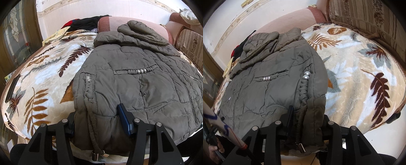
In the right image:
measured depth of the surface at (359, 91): 111 mm
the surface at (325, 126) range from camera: 73 mm
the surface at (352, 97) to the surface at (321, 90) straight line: 64 mm
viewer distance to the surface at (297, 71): 143 mm
